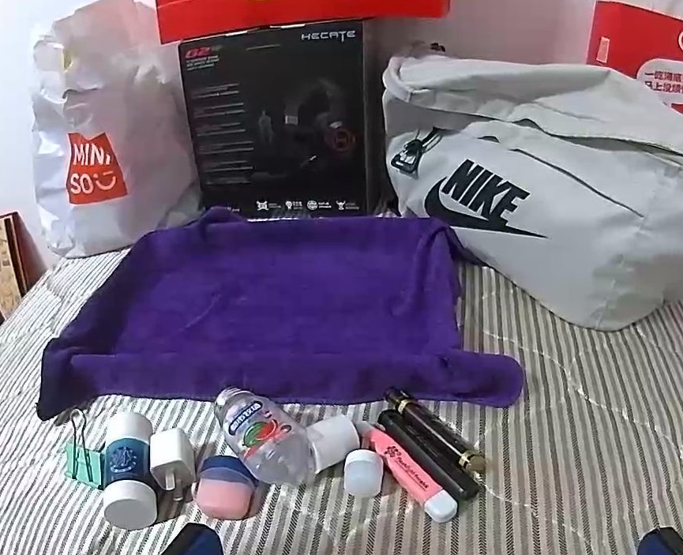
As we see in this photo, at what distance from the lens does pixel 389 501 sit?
0.266 metres

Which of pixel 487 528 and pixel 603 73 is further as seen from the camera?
pixel 603 73

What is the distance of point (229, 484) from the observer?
270 millimetres

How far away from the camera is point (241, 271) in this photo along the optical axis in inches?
19.50

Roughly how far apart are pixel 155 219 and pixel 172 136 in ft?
0.342

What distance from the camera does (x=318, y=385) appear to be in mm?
330

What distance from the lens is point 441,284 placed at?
0.390 metres

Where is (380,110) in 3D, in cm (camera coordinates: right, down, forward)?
(3.8, -19.2, 53.4)

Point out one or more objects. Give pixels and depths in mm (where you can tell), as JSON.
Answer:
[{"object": "clear bottle", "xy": [267, 437]}, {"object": "small white cap", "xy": [363, 473], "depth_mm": 266}, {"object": "pink highlighter", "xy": [413, 473], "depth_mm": 270}, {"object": "black pen", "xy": [438, 436], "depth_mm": 283}]

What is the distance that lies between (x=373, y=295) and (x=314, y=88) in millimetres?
241

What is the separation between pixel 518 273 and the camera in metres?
0.413

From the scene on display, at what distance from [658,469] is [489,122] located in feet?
1.125

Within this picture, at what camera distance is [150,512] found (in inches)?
10.29

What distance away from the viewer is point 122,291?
0.468m

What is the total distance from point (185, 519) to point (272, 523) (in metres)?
0.059

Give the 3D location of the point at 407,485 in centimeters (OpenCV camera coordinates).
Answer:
(3.7, 12.2, 26.5)

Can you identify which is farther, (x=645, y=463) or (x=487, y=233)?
(x=487, y=233)

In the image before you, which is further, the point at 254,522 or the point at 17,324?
the point at 17,324
